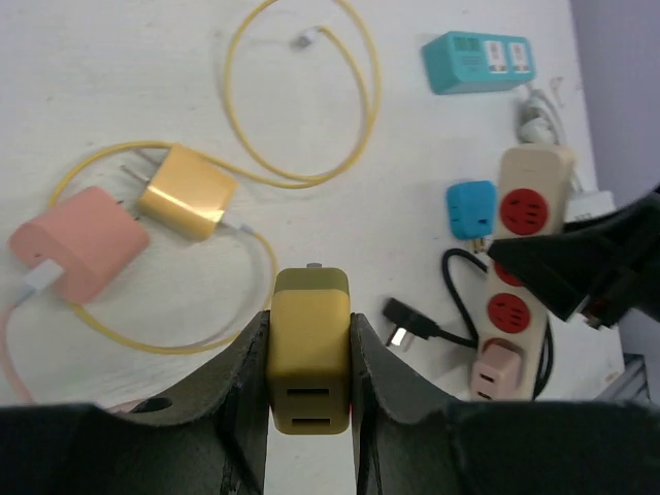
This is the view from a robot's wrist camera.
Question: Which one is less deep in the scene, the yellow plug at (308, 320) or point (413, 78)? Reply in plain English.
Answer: Between point (413, 78) and the yellow plug at (308, 320), the nearer to the camera turns out to be the yellow plug at (308, 320).

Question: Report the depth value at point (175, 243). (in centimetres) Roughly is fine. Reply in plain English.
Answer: By my estimate, point (175, 243) is 24 centimeters from the camera.

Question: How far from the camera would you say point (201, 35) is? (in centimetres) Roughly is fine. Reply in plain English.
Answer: Point (201, 35) lies at roughly 26 centimeters from the camera.

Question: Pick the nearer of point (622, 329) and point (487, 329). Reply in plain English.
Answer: Of point (622, 329) and point (487, 329), the one in front from the camera's view is point (487, 329).

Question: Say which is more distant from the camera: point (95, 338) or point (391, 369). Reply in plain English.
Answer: Seen from the camera, of point (95, 338) and point (391, 369) the further one is point (95, 338).

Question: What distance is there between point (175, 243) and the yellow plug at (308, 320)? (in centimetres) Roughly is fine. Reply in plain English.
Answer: A straight line from point (175, 243) to the yellow plug at (308, 320) would be 15 centimeters long.

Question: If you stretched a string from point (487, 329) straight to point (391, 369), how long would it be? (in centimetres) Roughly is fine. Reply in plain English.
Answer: The 3D distance between point (487, 329) and point (391, 369) comes to 29 centimeters.

